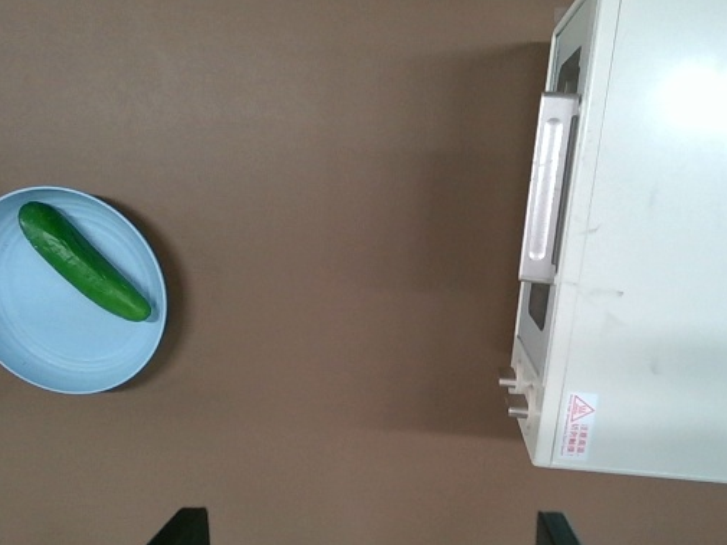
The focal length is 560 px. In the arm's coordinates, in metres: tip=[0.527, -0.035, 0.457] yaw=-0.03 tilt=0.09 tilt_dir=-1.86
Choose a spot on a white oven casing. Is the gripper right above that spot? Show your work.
White oven casing: at (714, 183)
Going straight down, the gripper lands at: (420, 280)
Offset right in the picture ≈ 0.206 m
Offset up in the picture ≈ 0.094 m
Picture right, in the arm's axes = (cos(yaw), sin(yaw)) = (cos(-0.03), sin(-0.03)) = (1.000, -0.030)
Picture up, in the arm's axes = (-sin(yaw), cos(yaw)) = (0.030, 1.000)
Move = offset right * picture right + offset up * picture up = 0.206 * (1.000, -0.030) + 0.094 * (0.030, 1.000) = (0.209, 0.088) m
Target = tip + move = (0.527, -0.035) + (0.209, 0.088) = (0.736, 0.053) m
Length of the move = sqrt(0.209^2 + 0.088^2) = 0.227 m
Lined up (within 0.02 m)? 0.227 >= 0.02, so no
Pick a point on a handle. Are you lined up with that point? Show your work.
Handle: at (557, 105)
Going straight down, the gripper lands at: (420, 280)
Offset right in the picture ≈ 0.102 m
Offset up in the picture ≈ 0.148 m
Picture right, in the arm's axes = (cos(yaw), sin(yaw)) = (cos(-0.03), sin(-0.03)) = (1.000, -0.030)
Picture up, in the arm's axes = (-sin(yaw), cos(yaw)) = (0.030, 1.000)
Move = offset right * picture right + offset up * picture up = 0.102 * (1.000, -0.030) + 0.148 * (0.030, 1.000) = (0.106, 0.145) m
Target = tip + move = (0.527, -0.035) + (0.106, 0.145) = (0.633, 0.110) m
Length of the move = sqrt(0.106^2 + 0.145^2) = 0.180 m
Lined up (within 0.02 m)? 0.180 >= 0.02, so no
